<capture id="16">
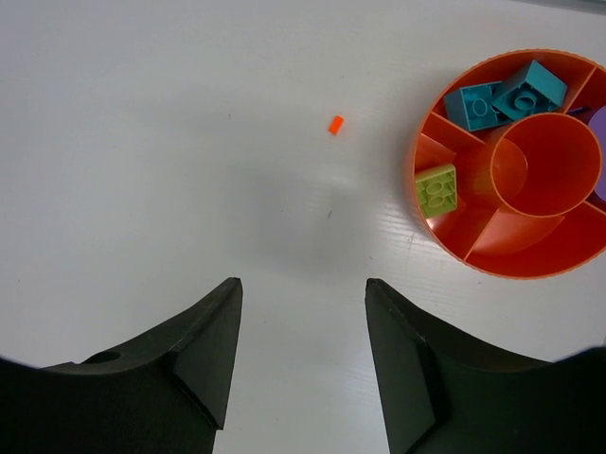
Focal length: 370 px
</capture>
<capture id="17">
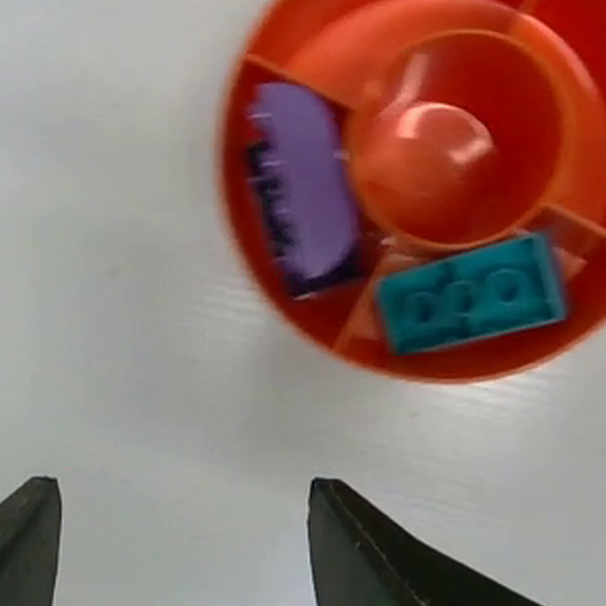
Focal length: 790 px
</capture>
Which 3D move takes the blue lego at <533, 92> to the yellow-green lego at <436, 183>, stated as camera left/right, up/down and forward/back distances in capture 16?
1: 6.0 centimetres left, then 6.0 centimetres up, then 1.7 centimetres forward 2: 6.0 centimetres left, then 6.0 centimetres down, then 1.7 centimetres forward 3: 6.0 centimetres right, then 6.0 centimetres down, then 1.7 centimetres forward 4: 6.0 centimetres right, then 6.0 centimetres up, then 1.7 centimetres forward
2
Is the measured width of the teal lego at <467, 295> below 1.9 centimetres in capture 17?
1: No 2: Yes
1
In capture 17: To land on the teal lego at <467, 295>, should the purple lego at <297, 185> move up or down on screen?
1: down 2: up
1
